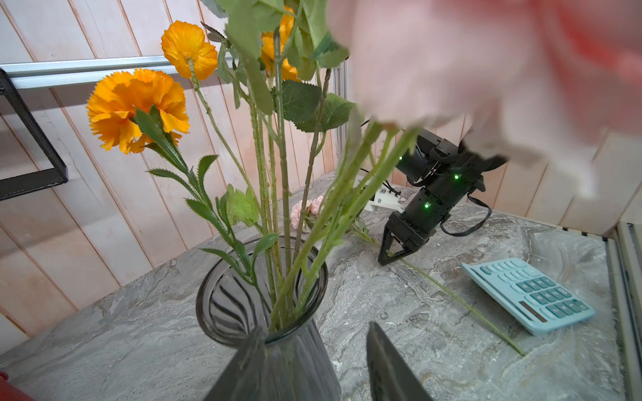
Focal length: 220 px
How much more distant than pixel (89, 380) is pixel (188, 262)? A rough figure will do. 7 inches
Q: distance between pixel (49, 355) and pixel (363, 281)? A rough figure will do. 21 inches
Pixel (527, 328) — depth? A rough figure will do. 12 inches
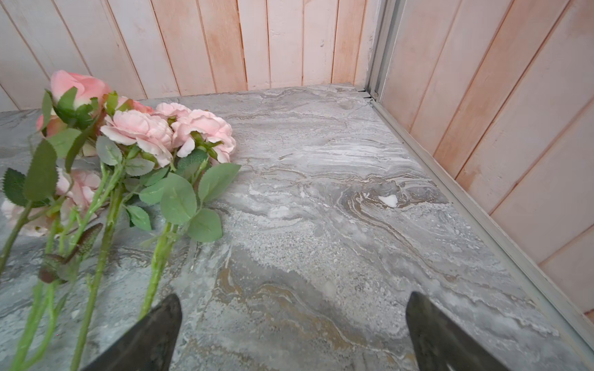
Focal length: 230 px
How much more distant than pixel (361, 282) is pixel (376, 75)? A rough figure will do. 10 inches
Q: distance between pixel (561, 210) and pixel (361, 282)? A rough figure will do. 8 inches
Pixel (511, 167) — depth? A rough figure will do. 11 inches
